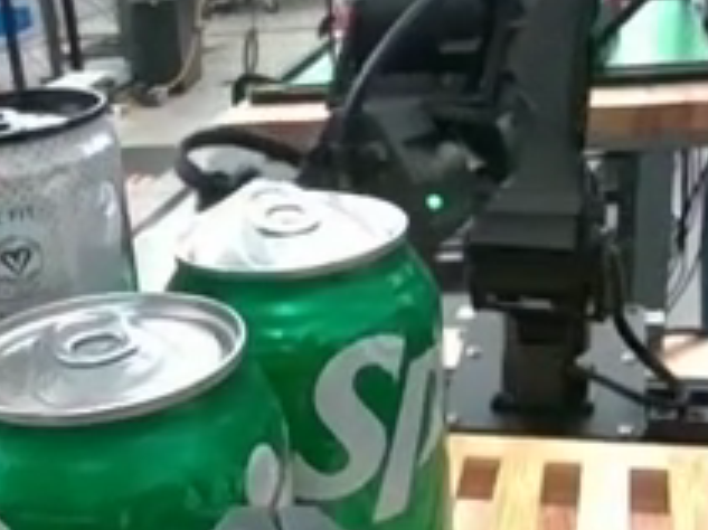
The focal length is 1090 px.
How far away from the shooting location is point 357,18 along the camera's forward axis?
511 mm

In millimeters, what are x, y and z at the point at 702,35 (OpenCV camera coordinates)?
(554, -367, 1919)

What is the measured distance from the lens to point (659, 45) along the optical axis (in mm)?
1863

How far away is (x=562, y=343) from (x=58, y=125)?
52.5 centimetres

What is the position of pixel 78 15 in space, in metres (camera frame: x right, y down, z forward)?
(-1.368, -1.232, 5.364)

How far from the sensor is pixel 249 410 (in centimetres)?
18.4

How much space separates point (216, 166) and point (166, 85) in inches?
192.60

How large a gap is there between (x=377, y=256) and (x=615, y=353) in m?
0.594

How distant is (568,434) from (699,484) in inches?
13.02

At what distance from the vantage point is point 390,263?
237 mm

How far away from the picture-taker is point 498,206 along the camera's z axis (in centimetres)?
66.7

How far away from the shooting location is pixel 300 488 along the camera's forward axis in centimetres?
22.8

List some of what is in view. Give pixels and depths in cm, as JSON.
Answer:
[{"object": "green cans", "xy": [109, 501], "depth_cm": 16.8}]

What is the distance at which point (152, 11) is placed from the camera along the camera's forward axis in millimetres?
5174

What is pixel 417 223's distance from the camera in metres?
0.453
